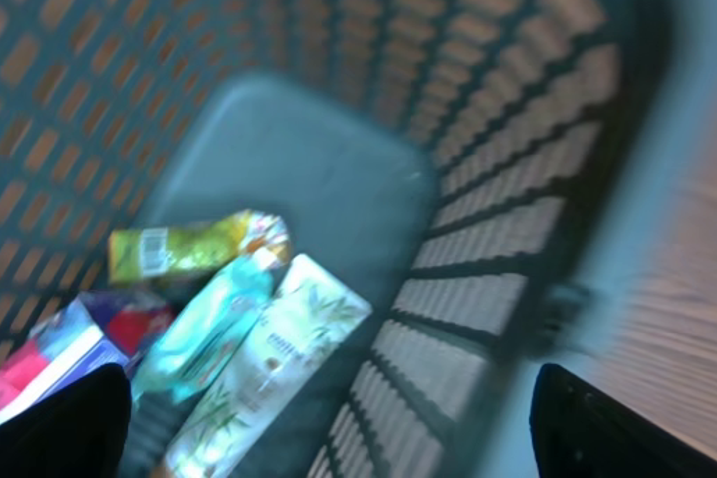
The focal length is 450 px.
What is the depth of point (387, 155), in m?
0.408
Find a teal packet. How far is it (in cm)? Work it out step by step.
Location: (187, 358)
Edges: (159, 390), (263, 269)
Size in pixels = √((263 − 159)² + (390 − 269)²) = 160 px
Physical size ≈ 11.6 cm
Distance = focal length × physical size ÷ size in pixels = 450 × 11.6 ÷ 160 = 32.6 cm
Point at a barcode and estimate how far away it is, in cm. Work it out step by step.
Location: (152, 241)
Edges: (153, 229), (153, 275)
Size in pixels = 275 − 229 = 46 px
Physical size ≈ 3.6 cm
Distance = focal length × physical size ÷ size in pixels = 450 × 3.6 ÷ 46 = 35.2 cm
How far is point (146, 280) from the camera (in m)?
0.345
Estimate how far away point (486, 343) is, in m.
0.178
